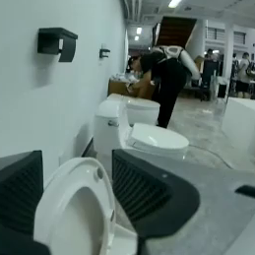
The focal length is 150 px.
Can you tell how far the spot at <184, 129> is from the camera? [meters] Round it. approximately 2.60 m
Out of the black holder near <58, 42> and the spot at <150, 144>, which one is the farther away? the spot at <150, 144>
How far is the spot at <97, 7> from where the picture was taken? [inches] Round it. approximately 40 in
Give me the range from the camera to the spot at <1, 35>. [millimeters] approximately 244 mm
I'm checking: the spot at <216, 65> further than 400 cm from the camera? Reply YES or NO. YES
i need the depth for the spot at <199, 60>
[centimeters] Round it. approximately 475 cm
